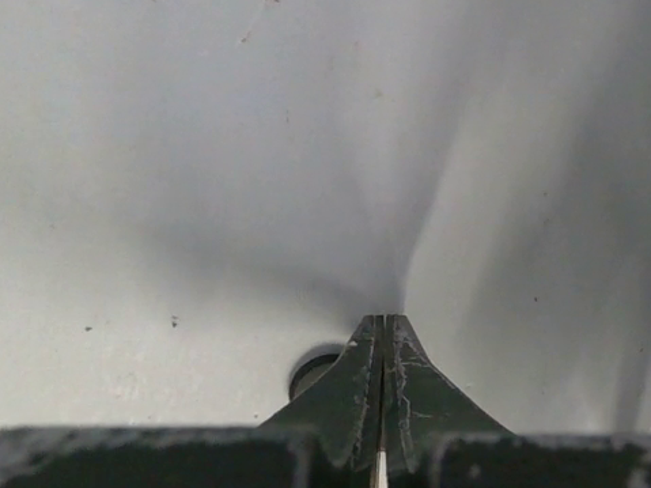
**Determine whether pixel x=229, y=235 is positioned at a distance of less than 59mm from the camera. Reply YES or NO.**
NO.

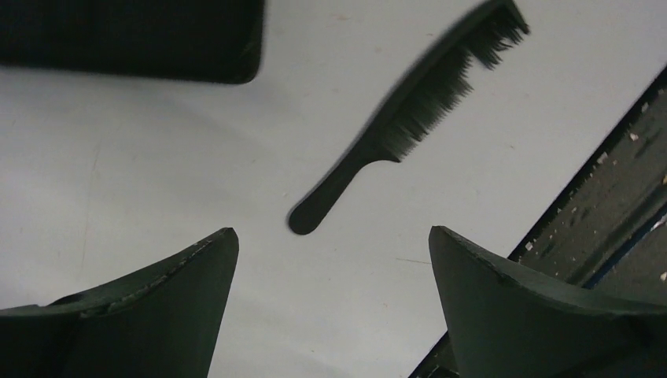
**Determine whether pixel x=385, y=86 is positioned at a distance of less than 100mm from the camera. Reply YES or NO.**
NO.

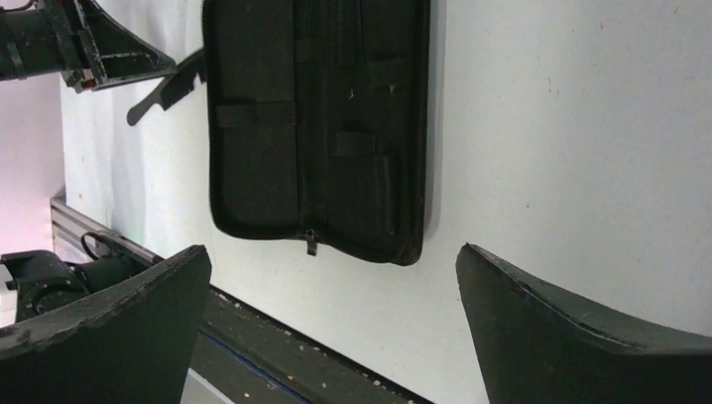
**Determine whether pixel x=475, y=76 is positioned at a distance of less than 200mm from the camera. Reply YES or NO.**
NO.

